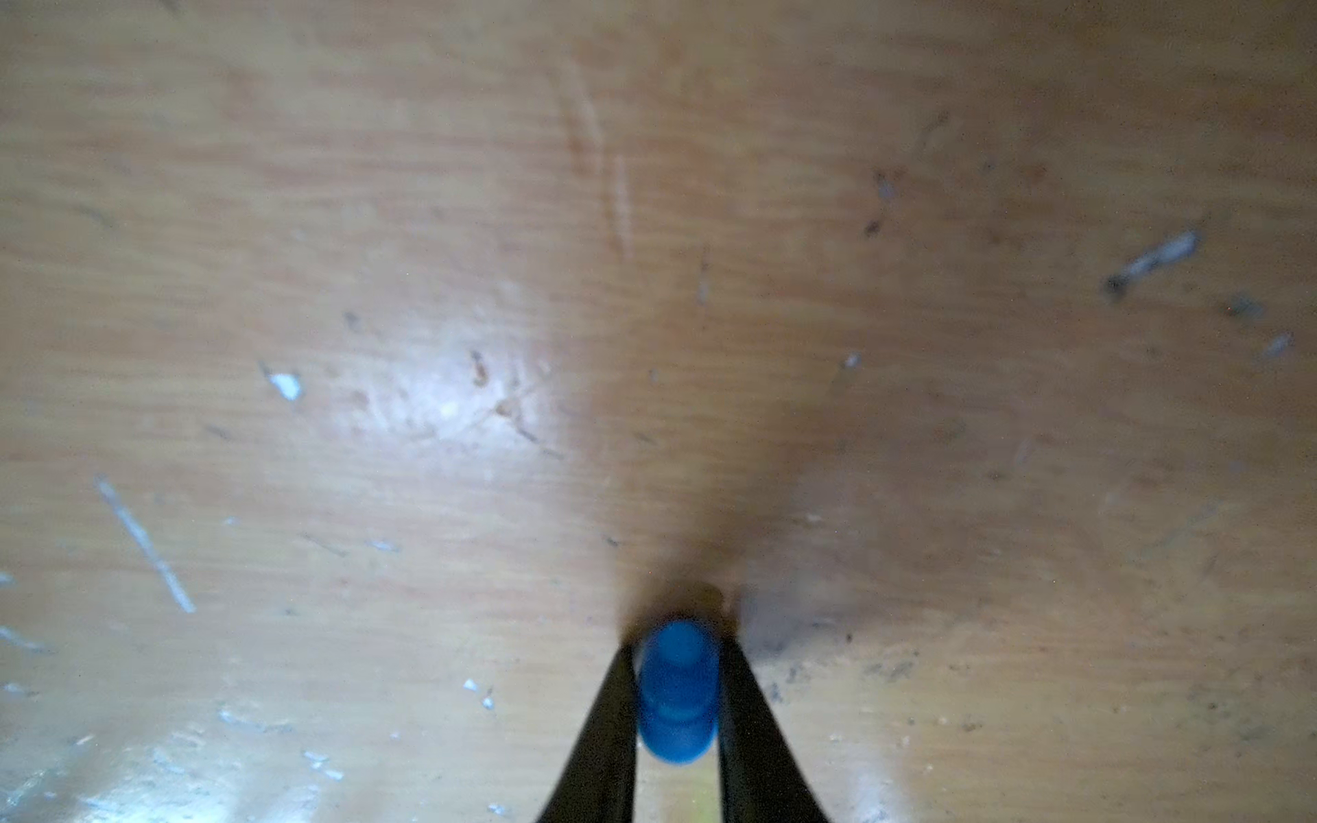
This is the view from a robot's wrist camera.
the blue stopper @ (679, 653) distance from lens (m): 0.079
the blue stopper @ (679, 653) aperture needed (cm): 1.3
